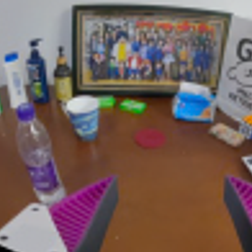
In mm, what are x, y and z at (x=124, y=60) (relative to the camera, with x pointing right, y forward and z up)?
(-10, 820, 243)

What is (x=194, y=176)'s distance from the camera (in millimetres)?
530

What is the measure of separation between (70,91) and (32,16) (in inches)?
14.59

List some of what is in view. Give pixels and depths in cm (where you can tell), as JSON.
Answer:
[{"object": "desk", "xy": [155, 194], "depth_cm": 49.3}, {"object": "clear bottle", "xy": [39, 150]}, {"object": "white cup", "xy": [86, 117], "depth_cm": 58.1}]

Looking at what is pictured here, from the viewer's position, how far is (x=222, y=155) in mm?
583

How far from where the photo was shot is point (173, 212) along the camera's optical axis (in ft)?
1.474

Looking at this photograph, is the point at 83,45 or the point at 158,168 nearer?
the point at 158,168

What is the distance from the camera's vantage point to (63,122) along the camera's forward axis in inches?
28.74

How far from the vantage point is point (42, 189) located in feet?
1.376

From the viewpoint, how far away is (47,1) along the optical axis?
76.6cm

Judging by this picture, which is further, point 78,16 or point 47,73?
point 47,73

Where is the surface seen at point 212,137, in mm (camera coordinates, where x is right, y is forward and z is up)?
(261, 655, -40)

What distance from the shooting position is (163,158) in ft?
1.932

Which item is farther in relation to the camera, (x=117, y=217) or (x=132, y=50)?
(x=132, y=50)

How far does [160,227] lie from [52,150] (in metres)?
0.360

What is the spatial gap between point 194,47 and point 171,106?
0.243 m

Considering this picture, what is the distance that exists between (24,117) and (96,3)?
56.3 cm

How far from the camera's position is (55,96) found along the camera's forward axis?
88.0cm
